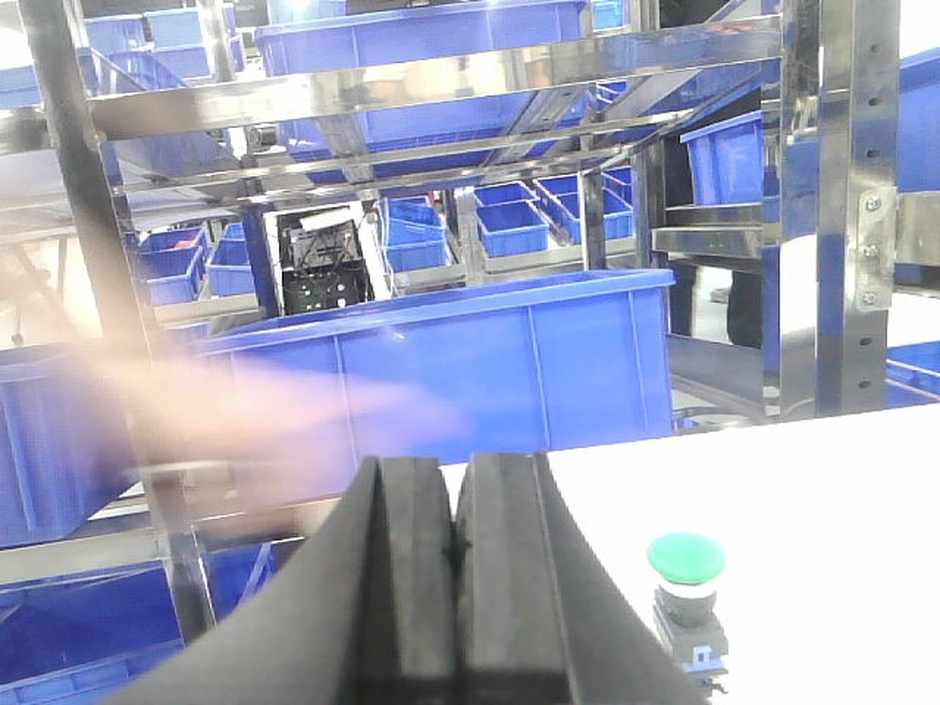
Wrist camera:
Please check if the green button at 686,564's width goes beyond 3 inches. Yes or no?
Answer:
no
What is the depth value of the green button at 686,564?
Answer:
0.352 metres
